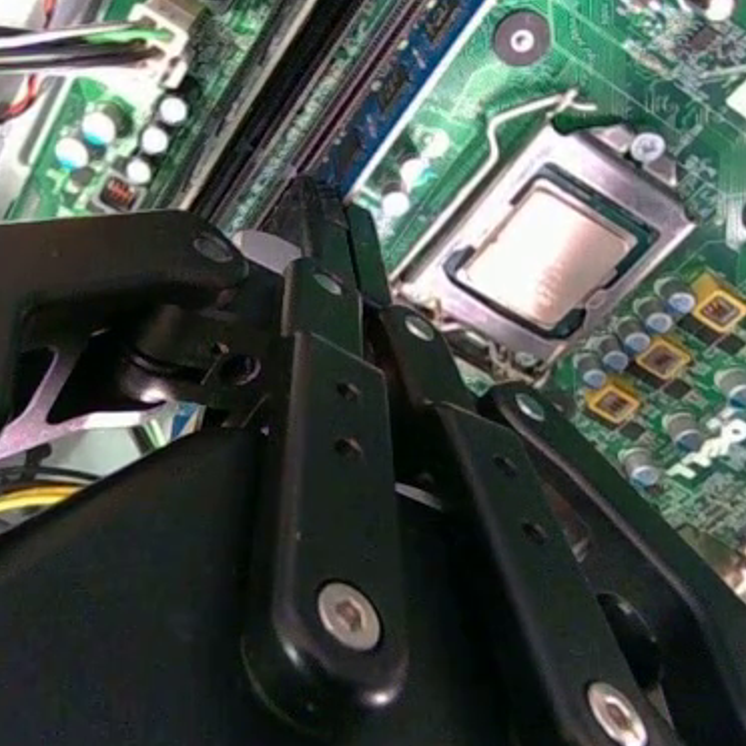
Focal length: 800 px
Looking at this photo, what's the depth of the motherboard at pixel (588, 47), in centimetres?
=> 17.0 cm or so.
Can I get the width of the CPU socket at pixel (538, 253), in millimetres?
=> Maybe 57 mm.
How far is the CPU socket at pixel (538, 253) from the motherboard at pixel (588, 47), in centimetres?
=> Just about 4.9 cm.
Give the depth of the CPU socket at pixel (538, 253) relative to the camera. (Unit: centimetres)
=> The depth is 19.2 cm.
